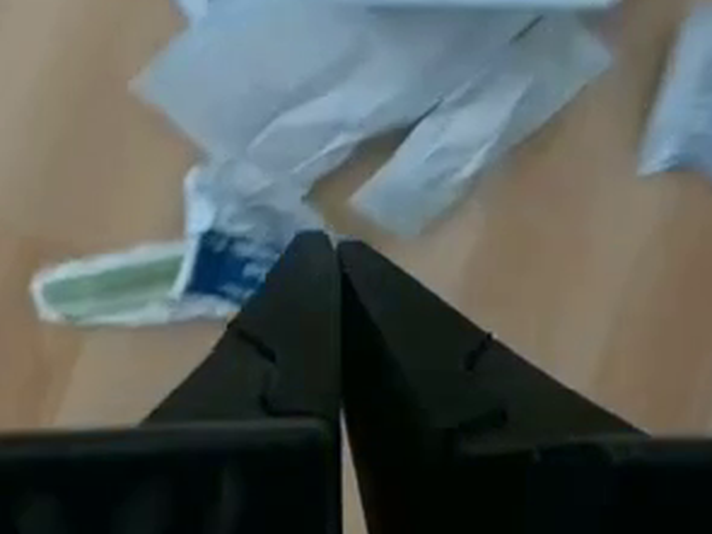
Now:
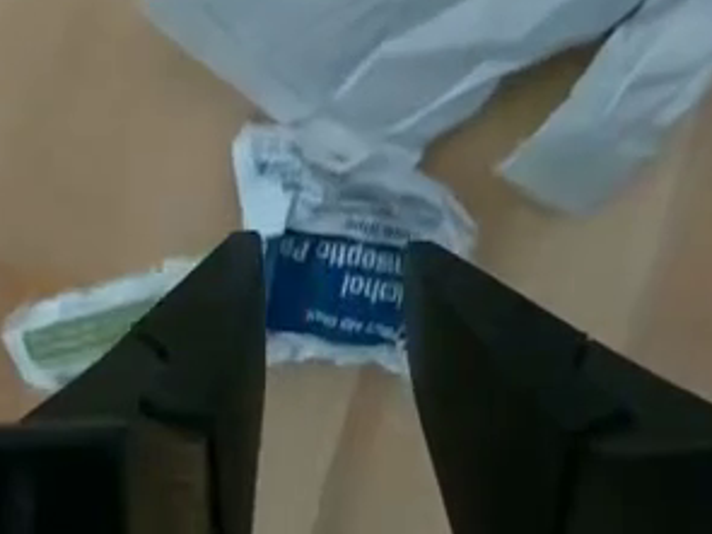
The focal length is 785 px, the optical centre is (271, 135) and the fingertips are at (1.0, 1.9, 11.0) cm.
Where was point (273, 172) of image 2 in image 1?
[205, 193]
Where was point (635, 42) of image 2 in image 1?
[436, 128]
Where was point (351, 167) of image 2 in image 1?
[253, 193]
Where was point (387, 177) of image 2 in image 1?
[275, 201]
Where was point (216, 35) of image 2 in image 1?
[177, 106]
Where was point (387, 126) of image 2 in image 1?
[288, 169]
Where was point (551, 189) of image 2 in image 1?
[386, 217]
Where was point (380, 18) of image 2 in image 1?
[275, 102]
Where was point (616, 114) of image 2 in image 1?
[425, 171]
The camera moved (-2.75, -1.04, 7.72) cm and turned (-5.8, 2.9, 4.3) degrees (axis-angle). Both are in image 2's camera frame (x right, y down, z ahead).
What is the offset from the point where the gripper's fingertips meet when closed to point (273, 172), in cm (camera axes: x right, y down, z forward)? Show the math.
In image 1: (205, 193)
Lens distortion: small
With the camera's turn undone = (205, 193) rotated by (5.8, -2.9, -4.3) degrees = (167, 120)
Parallax in x = 167 - 273 = -106 px
Pixels from centre = 167 - 271 = -104 px
Depth = (focal length * move right - pixels from centre * move ahead) / parallax = (785 * (-2.75) - (-104) * 7.72) / (-106) = (-2158.75 - (-802.88)) / (-106) = -1355.87 / (-106) = 12.8 cm
Right of the camera = (x - centre x) * depth / focal length = (273 - 271) * 12.8 / 785 = 0.0 cm
Down from the camera = (y - centre y) * depth / focal length = (172 - 135) * 12.8 / 785 = 0.6 cm
Offset = (right, down, depth) - fingertips = (0.0, 0.6, 12.8) - (1.0, 1.9, 11.0) = (-1.0, -1.3, 1.8) cm
Is that point where the fingertips would close? no
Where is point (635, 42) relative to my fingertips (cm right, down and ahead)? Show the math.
In image 1: (436, 128)
Lens distortion: small
With the camera's turn undone = (436, 128) rotated by (5.8, -2.9, -4.3) degrees = (392, 38)
Parallax in x = 392 - 635 = -243 px
Pixels from centre = 392 - 271 = 121 px
Depth = (focal length * move right - pixels from centre * move ahead) / parallax = (785 * (-2.75) - 121 * 7.72) / (-243) = (-2158.75 - 934.12) / (-243) = -3092.87 / (-243) = 12.7 cm
Right of the camera = (x - centre x) * depth / focal length = (635 - 271) * 12.7 / 785 = 5.9 cm
Down from the camera = (y - centre y) * depth / focal length = (42 - 135) * 12.7 / 785 = -1.5 cm
Offset = (right, down, depth) - fingertips = (5.9, -1.5, 12.7) - (1.0, 1.9, 11.0) = (4.9, -3.4, 1.7) cm
Is that point where the fingertips would close? no
